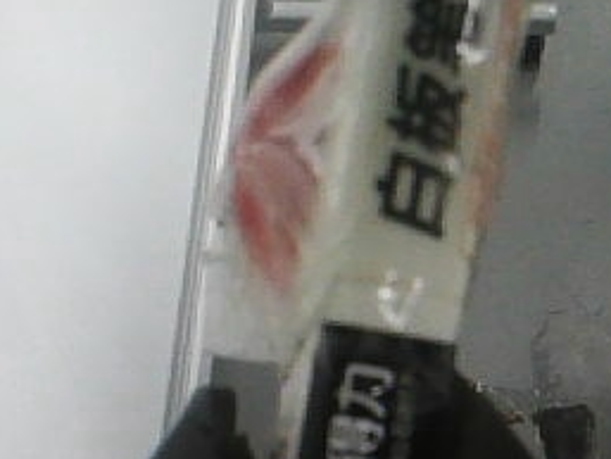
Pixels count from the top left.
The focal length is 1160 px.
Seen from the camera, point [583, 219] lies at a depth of 45 in.
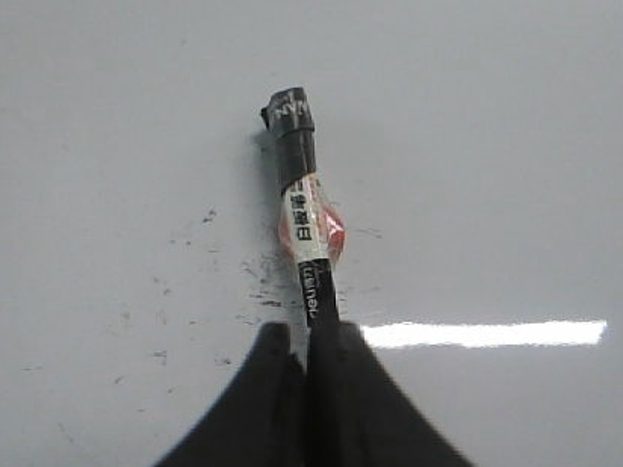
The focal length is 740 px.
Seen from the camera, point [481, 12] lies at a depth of 15 in.
